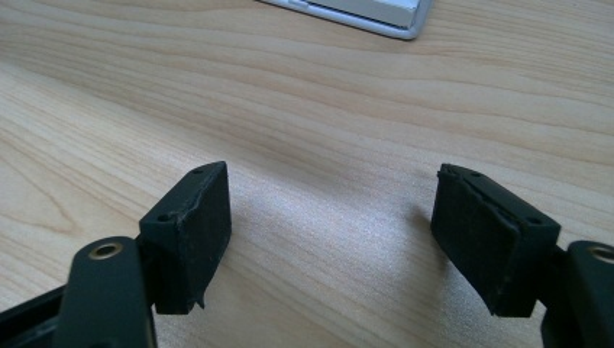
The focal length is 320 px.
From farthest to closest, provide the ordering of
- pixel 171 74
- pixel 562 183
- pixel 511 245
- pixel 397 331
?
pixel 171 74
pixel 562 183
pixel 397 331
pixel 511 245

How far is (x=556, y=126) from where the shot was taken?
0.125 metres

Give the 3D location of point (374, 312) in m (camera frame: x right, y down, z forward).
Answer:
(0.020, 0.041, 0.092)

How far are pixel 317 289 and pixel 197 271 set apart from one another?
0.041m

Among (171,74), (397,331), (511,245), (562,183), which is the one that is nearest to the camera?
(511,245)

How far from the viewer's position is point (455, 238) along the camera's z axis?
3.18 inches

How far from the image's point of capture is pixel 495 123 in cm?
12.5

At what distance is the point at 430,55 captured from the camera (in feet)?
0.472

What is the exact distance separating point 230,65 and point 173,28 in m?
0.040

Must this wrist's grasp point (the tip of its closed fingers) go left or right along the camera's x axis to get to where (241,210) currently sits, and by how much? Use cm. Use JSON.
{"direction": "left", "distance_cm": 3.1}

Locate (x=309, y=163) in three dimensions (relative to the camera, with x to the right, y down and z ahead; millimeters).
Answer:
(1, -4, 116)

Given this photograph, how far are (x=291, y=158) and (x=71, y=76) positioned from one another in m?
0.106

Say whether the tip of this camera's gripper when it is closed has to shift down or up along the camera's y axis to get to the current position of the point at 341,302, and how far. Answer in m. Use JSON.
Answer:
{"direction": "down", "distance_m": 0.032}

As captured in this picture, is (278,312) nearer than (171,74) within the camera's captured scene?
Yes

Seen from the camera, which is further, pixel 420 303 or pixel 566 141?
pixel 566 141

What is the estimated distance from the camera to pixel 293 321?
0.091 m

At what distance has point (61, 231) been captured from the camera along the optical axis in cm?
10.3

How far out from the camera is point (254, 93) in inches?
5.20

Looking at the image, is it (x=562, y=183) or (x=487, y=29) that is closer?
(x=562, y=183)

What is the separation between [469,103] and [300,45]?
79 mm

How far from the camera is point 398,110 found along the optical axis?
12.8 centimetres

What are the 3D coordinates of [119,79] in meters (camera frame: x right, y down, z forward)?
(-0.081, -0.041, 0.136)

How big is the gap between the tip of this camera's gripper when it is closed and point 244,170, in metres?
0.033

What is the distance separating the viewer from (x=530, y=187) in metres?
0.112

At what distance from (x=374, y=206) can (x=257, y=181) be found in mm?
42

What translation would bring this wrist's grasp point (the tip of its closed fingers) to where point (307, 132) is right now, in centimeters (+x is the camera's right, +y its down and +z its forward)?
(-0.8, -2.3, 1.0)

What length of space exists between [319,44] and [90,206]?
0.114 meters
